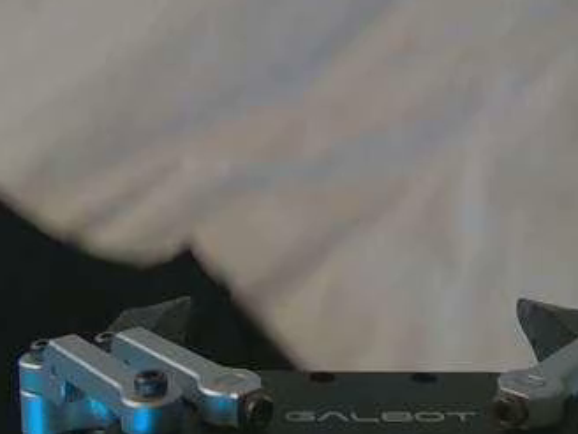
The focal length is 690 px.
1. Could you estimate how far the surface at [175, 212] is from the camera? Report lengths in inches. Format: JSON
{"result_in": 12.4}
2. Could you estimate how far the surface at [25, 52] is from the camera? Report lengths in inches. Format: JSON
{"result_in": 16.1}
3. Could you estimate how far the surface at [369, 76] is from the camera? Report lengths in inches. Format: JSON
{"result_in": 13.6}
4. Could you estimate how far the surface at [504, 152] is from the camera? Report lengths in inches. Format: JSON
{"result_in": 11.5}
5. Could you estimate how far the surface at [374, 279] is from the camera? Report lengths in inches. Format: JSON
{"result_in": 10.6}
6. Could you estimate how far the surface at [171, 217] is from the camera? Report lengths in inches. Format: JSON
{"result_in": 12.4}
